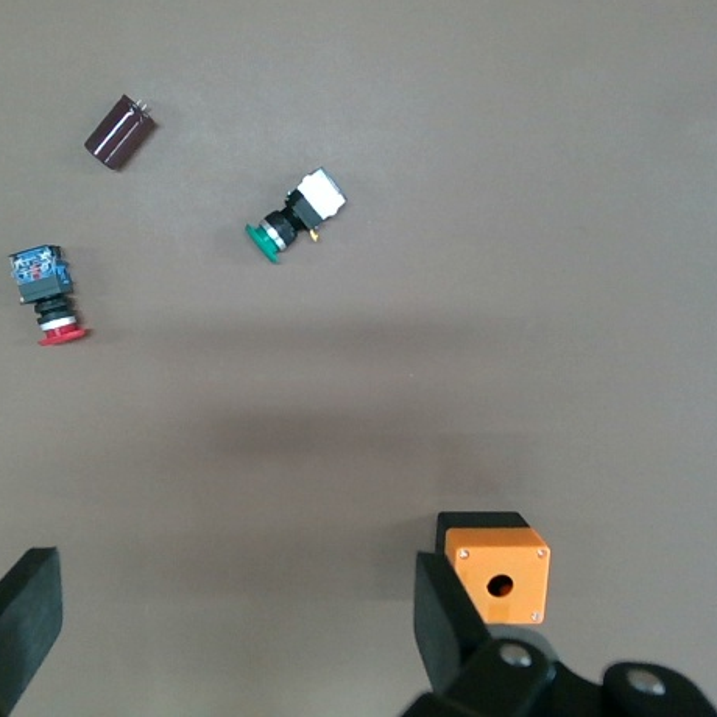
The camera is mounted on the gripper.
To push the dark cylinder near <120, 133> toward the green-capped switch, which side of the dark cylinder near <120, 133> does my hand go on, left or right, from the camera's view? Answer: Left
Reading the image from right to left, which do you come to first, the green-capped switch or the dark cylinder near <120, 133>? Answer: The green-capped switch
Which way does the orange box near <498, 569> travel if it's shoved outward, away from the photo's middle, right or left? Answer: Right
